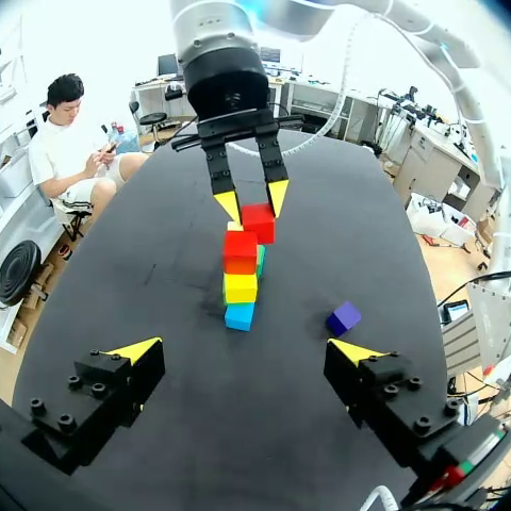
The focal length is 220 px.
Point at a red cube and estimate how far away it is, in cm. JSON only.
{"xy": [258, 215], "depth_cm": 21.9}
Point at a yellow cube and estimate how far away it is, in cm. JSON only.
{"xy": [238, 286], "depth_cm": 21.4}
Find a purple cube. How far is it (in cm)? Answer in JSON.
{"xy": [343, 319], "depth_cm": 25.4}
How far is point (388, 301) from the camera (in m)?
0.301
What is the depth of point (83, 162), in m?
0.950
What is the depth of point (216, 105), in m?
0.168
